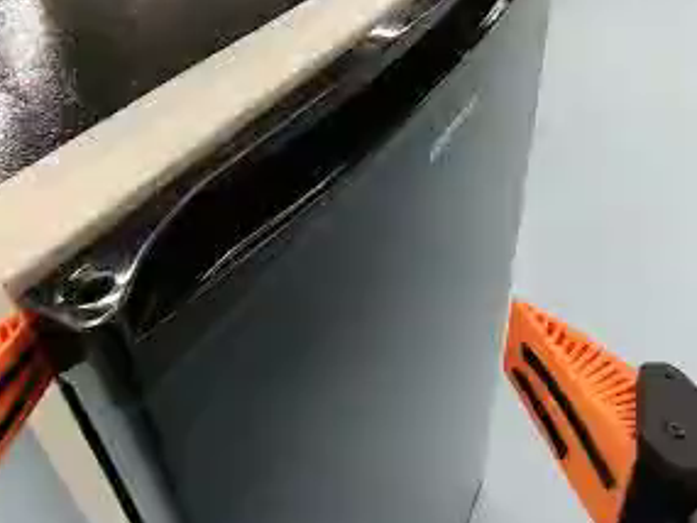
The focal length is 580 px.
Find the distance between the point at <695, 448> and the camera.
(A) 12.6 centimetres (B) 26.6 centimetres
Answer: A
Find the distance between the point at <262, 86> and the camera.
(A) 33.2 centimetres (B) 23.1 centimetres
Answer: B
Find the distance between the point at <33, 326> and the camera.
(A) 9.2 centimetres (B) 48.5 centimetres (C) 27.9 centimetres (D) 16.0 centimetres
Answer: D
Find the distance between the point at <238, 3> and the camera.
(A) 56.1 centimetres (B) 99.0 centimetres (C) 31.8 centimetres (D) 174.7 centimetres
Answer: C
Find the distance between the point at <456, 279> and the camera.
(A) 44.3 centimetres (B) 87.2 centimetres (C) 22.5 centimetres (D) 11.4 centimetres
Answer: A
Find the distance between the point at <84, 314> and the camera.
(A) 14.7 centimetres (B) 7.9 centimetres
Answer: A
